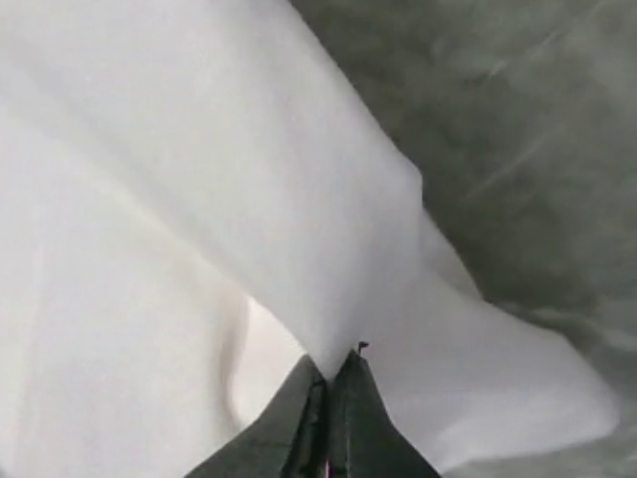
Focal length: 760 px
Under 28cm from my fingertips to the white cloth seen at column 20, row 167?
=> Yes.
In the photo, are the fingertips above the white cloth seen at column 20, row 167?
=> No.
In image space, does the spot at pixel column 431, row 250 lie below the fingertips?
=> No.
